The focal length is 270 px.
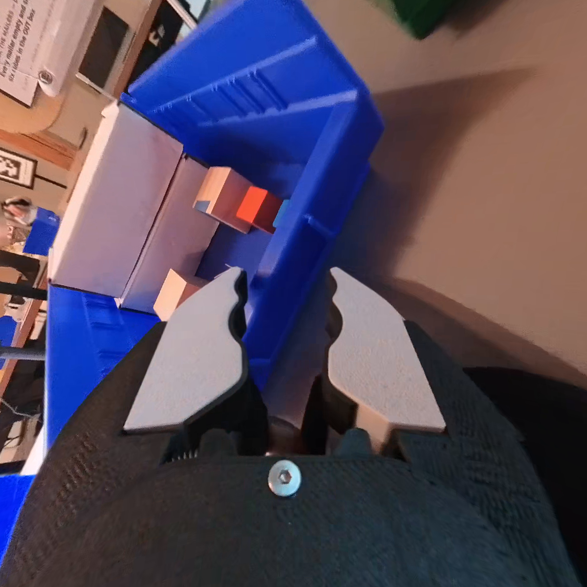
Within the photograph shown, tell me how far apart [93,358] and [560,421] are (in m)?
0.239

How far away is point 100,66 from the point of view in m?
1.715

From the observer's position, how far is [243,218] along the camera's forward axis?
203mm

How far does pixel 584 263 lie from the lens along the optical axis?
0.325ft

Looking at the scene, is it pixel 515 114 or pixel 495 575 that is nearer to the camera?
pixel 495 575

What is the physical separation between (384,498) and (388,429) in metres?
0.017

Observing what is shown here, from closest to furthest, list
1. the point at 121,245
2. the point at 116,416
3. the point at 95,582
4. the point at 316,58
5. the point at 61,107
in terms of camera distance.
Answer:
1. the point at 95,582
2. the point at 116,416
3. the point at 316,58
4. the point at 121,245
5. the point at 61,107

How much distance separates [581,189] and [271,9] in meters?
0.139

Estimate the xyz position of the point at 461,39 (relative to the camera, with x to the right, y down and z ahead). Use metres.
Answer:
(0.094, -0.143, 0.154)

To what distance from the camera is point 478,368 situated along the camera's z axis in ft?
0.333

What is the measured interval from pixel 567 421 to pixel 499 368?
2.1 cm

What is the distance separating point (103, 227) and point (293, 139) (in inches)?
6.67

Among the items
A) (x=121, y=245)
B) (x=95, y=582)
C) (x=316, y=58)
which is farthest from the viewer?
(x=121, y=245)

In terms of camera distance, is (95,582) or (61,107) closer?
(95,582)

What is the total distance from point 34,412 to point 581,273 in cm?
272.6

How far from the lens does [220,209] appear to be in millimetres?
209

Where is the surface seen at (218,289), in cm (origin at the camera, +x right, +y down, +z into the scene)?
(-3.0, -0.2, 10.8)

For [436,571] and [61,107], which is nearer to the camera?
[436,571]

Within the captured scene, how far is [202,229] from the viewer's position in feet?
0.874

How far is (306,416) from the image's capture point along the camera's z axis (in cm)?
15.2

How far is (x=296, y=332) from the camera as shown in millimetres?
176

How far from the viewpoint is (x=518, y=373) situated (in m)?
0.094

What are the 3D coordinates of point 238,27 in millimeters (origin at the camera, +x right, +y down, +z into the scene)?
(-26, -123, 124)
